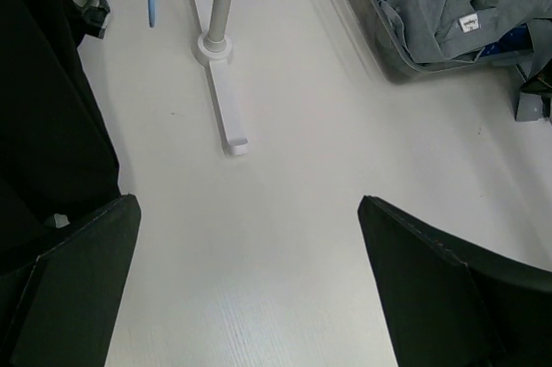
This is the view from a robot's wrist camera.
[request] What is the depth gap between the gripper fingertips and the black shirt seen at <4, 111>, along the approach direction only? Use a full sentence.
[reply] The approach depth from the fingertips to the black shirt seen at <4, 111> is about 0.143 m.
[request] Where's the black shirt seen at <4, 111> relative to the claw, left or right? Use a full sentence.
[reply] Relative to my fingers, the black shirt seen at <4, 111> is on my left.
